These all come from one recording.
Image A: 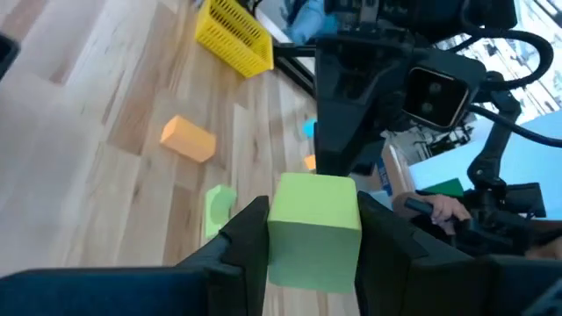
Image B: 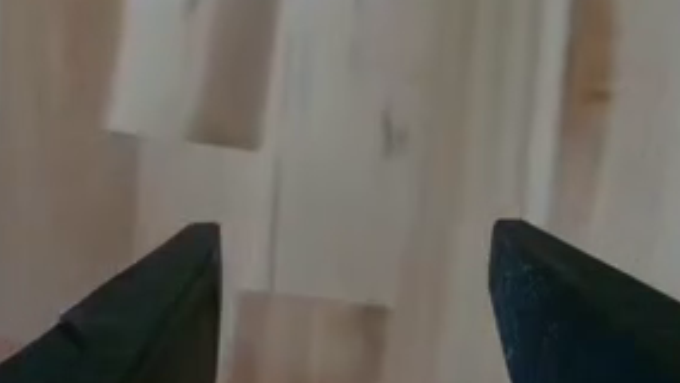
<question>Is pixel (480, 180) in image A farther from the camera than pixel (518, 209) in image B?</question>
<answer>yes</answer>
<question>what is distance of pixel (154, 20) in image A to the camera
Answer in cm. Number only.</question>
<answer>42.9</answer>
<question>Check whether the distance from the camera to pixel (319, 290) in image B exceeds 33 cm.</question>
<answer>no</answer>
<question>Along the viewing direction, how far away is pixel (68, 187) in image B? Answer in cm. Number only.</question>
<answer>21.6</answer>
